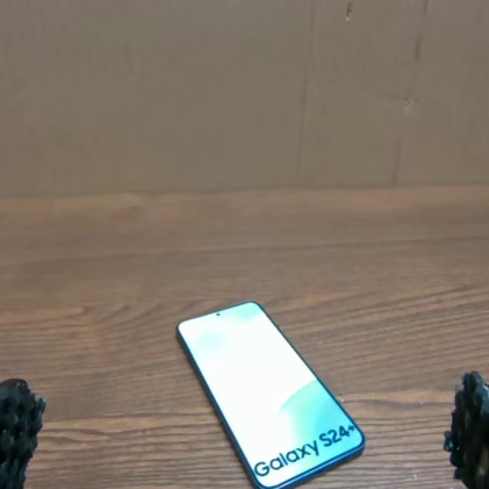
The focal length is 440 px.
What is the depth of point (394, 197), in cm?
61.3
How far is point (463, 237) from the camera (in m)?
0.517
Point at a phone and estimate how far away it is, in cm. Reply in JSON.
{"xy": [295, 433], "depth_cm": 27.5}
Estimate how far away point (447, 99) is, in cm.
60.6
